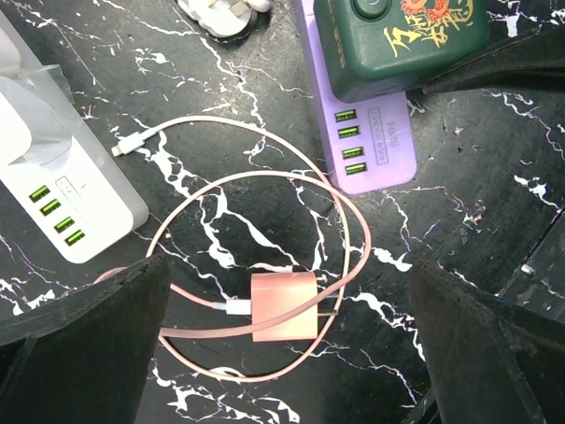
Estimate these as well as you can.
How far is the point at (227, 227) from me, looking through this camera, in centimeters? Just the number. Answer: 27.1
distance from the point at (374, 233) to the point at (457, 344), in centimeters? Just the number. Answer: 17.2
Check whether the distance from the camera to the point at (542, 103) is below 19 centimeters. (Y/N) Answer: N
